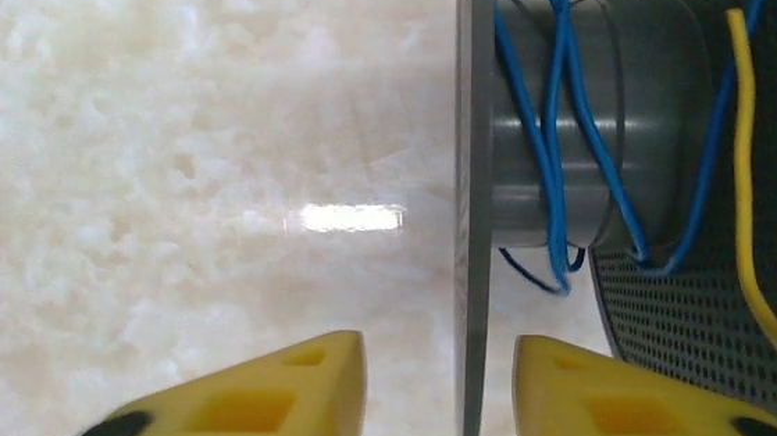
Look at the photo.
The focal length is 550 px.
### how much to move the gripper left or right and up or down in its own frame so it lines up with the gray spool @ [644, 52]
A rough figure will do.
Right by 5 centimeters / up by 4 centimeters.

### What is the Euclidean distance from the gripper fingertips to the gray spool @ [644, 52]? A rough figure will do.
9 centimeters.

